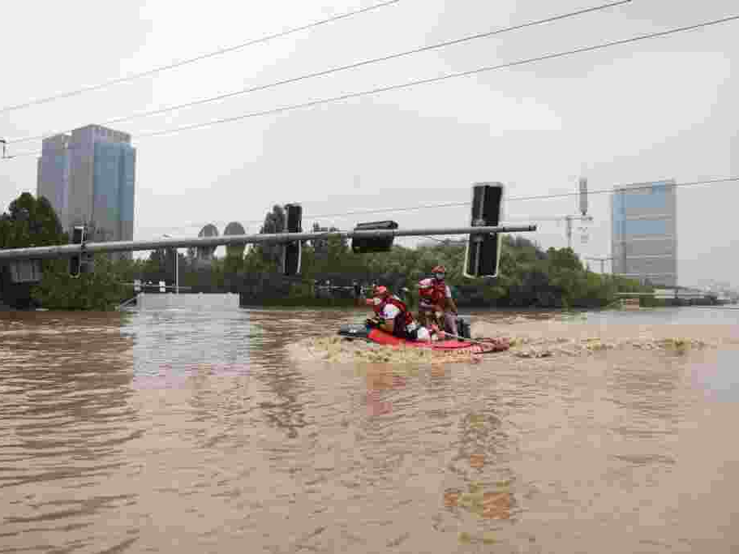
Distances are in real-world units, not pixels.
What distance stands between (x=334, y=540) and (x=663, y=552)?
177cm

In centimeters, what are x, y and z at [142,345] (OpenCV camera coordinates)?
(-645, 194, 1636)

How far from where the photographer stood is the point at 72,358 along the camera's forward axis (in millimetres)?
12600

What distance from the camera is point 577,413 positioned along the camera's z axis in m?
6.91

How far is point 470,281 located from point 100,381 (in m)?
63.4

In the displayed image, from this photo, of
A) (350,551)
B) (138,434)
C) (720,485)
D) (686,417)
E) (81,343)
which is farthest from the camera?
(81,343)

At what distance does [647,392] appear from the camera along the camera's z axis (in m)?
8.50

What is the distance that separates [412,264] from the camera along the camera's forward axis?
74.2m

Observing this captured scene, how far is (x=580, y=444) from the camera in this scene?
213 inches

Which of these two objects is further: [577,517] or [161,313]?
[161,313]

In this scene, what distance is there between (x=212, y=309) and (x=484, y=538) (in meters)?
59.2

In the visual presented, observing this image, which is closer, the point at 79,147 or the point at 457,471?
the point at 457,471

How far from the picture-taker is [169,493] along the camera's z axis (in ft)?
12.9

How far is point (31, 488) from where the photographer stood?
400cm

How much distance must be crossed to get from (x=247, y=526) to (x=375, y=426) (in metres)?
2.87

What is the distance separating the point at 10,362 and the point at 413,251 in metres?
67.0

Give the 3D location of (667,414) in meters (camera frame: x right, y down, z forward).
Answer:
(3.47, 1.60, 6.89)

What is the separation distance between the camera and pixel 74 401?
24.0ft

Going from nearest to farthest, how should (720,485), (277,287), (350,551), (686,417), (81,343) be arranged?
(350,551) → (720,485) → (686,417) → (81,343) → (277,287)

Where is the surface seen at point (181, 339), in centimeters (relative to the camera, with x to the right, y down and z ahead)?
(-616, 204, 1889)

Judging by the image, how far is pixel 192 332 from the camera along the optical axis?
2227 centimetres

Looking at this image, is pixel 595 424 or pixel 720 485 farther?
pixel 595 424

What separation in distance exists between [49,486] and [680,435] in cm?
561
